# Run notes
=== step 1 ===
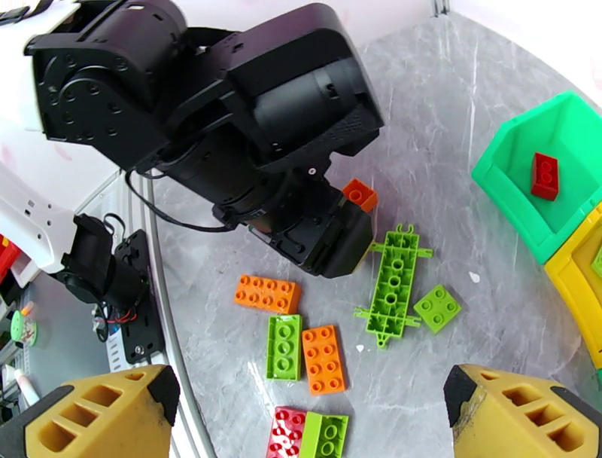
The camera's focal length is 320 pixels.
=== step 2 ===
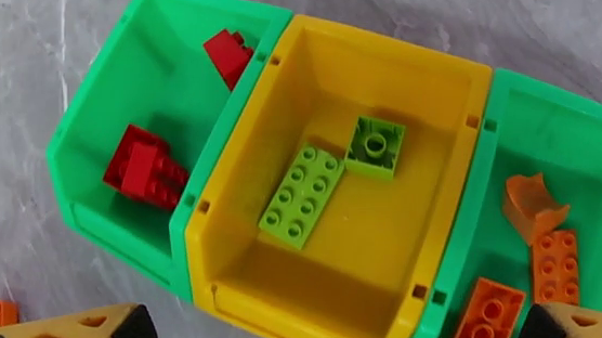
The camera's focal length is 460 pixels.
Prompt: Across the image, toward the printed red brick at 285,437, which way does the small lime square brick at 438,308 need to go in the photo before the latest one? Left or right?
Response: left

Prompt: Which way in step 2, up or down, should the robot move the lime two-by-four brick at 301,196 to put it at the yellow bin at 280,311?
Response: down

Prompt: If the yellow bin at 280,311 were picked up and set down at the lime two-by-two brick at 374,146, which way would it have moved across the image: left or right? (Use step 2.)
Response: right

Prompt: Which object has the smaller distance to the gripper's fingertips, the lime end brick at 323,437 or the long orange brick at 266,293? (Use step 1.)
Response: lime end brick

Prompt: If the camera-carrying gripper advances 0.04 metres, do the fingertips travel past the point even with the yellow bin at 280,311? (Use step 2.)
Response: no

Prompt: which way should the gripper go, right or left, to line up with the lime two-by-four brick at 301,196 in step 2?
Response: left

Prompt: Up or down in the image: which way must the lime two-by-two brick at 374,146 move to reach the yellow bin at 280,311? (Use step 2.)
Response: down

